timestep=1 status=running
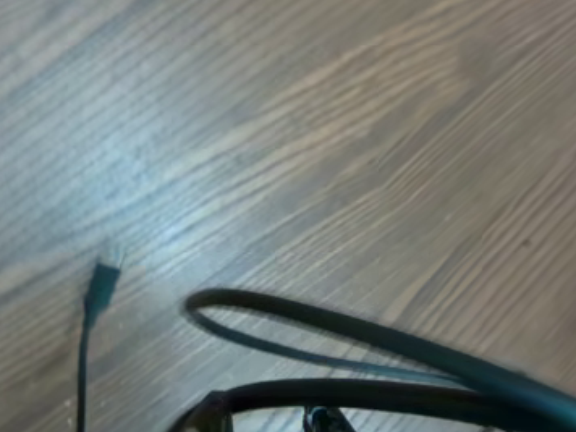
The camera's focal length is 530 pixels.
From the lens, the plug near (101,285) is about 314 millimetres away.
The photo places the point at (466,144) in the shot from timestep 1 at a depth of 407 millimetres.
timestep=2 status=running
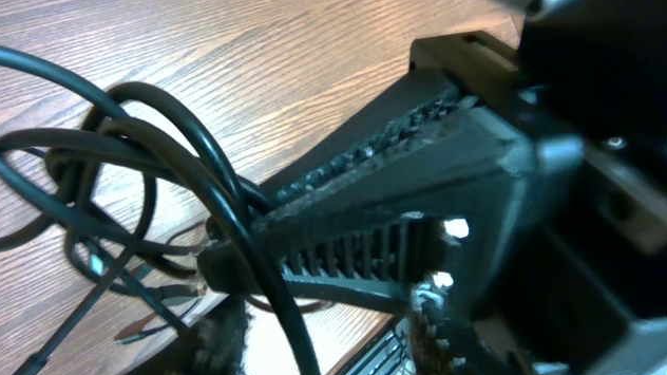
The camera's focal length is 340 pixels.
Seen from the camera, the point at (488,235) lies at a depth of 77 millimetres.
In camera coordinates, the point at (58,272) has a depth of 363 millimetres.
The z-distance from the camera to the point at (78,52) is 393 millimetres.
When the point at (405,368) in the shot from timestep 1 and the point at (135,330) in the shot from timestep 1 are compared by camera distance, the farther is the point at (405,368) in the shot from timestep 1.
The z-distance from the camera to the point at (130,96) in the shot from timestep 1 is 330 millimetres.
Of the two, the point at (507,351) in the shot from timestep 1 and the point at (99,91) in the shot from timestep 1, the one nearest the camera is the point at (99,91) in the shot from timestep 1.
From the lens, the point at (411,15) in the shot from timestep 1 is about 402 millimetres away.
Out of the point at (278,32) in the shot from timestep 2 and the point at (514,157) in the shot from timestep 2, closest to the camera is the point at (514,157) in the shot from timestep 2.
